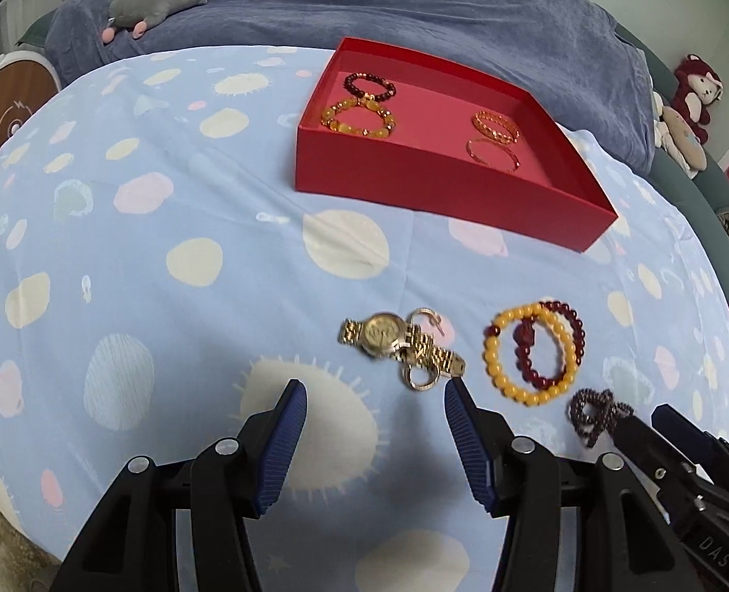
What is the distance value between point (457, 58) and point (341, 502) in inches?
38.37

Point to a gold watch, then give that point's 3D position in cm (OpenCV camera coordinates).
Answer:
(400, 343), at (1.7, 2.3, 15.1)

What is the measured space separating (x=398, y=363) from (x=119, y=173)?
0.812 ft

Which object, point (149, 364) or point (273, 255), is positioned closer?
point (149, 364)

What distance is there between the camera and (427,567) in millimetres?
101

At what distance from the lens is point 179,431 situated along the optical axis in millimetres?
114

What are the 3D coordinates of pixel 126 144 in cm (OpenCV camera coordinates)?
(-21.1, -13.4, 19.9)

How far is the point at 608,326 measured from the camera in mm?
193

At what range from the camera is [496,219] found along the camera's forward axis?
8.20 inches

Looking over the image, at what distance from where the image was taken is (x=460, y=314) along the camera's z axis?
0.566ft

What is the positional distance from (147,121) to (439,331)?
1.022ft

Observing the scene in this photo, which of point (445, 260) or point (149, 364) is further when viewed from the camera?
point (445, 260)

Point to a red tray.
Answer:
(441, 187)

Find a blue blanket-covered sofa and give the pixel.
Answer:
(426, 11)

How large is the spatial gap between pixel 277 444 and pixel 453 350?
0.345ft

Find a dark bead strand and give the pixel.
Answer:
(597, 413)

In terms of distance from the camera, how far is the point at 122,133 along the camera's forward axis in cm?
20.7

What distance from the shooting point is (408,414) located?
5.49 inches

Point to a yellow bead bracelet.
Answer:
(522, 359)

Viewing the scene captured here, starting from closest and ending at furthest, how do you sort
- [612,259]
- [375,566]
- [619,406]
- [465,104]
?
[375,566], [619,406], [612,259], [465,104]

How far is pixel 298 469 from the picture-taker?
118mm

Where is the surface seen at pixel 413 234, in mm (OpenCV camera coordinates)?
(31, -39, 196)
